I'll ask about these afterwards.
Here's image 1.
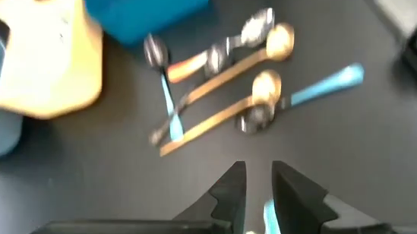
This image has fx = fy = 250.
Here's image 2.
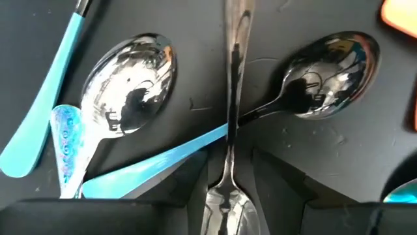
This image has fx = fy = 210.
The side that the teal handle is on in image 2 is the left.
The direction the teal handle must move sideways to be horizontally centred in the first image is left.
